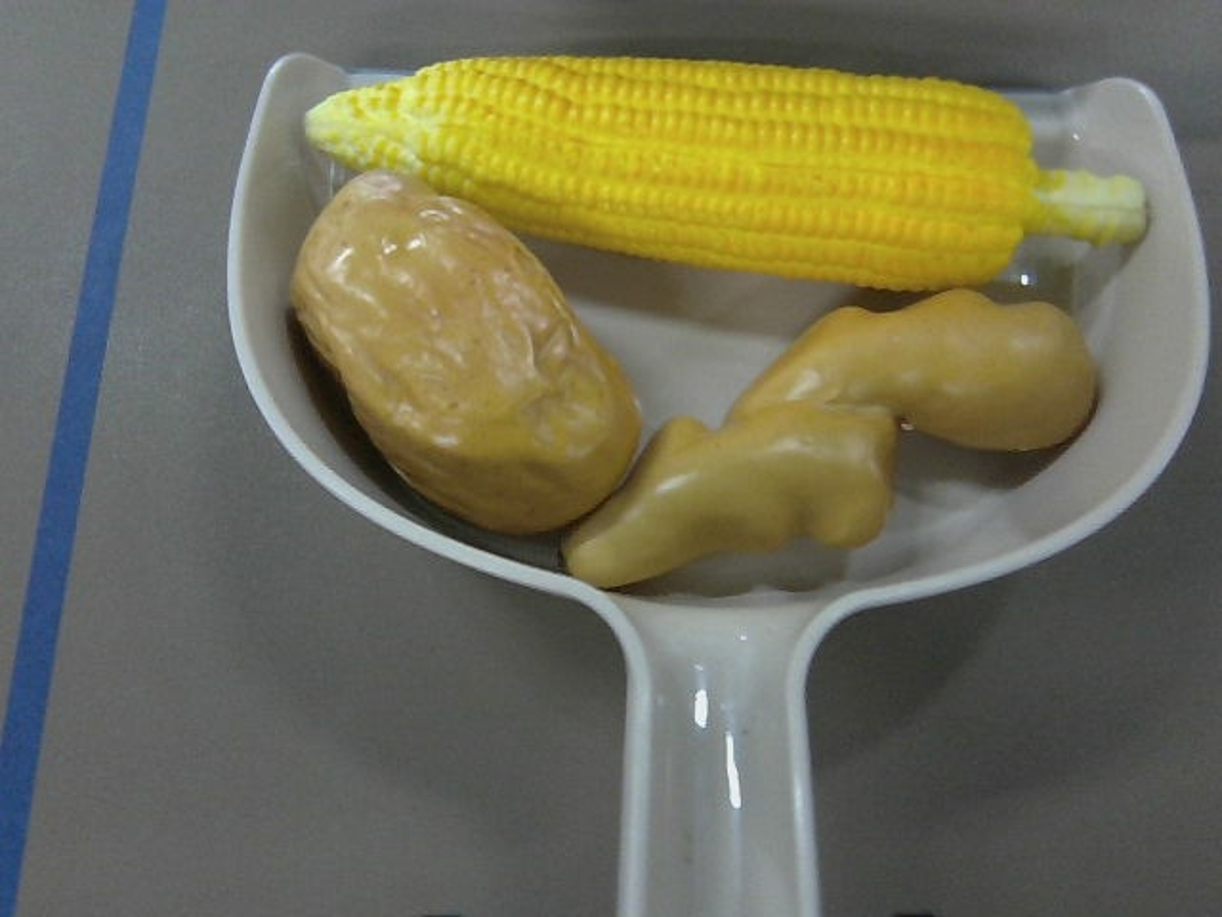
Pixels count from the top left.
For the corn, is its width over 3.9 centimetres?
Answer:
Yes
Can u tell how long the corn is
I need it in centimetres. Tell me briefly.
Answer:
Physically, the corn is about 20.8 centimetres in length.
